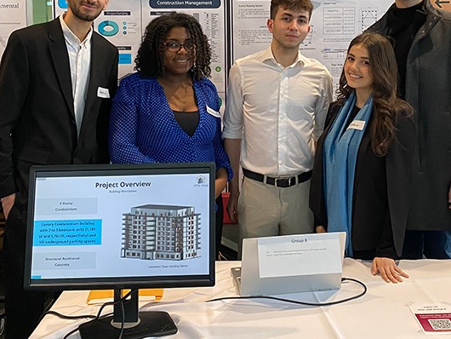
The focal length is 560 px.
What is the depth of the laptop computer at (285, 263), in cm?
170.8
